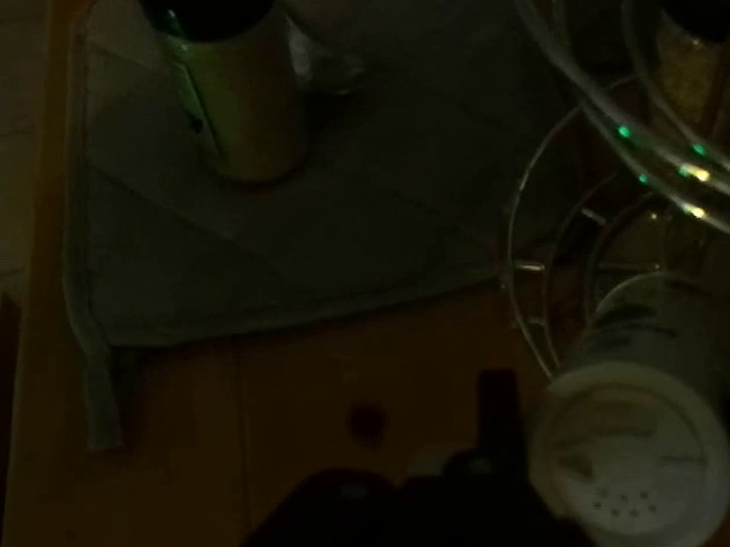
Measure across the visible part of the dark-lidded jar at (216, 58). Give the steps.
Actual span ≈ 4.3 cm
Edge pixels: (172, 77), (286, 29)
Span in pixels = √((286 − 172)² + (77 − 29)²) = 124 px
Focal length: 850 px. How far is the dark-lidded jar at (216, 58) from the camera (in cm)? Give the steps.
Distance = focal length × actual span / span in pixels = 850 × 4.3 / 124 = 29.5 cm
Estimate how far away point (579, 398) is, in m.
0.16
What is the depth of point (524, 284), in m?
0.32
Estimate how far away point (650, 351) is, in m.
0.16
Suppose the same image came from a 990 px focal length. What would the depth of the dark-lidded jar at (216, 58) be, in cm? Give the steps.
Distance = focal length × actual span / span in pixels = 990 × 4.3 / 124 = 34.3 cm
